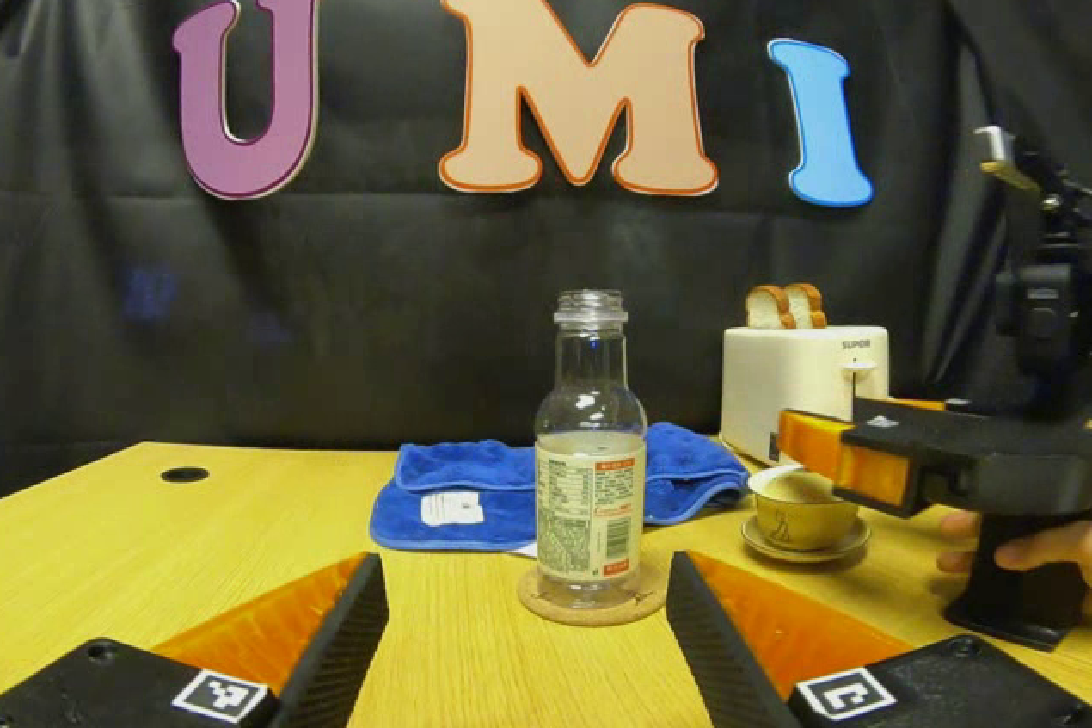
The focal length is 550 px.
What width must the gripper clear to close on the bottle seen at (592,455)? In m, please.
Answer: 0.057 metres, roughly.
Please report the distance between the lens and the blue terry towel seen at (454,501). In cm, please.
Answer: Its depth is about 43.6 centimetres.
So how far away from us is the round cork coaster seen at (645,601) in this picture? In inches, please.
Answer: It's about 10.9 inches away.
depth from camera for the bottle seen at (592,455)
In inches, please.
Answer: Roughly 10.4 inches.
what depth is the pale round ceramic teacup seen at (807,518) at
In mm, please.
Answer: 287 millimetres.
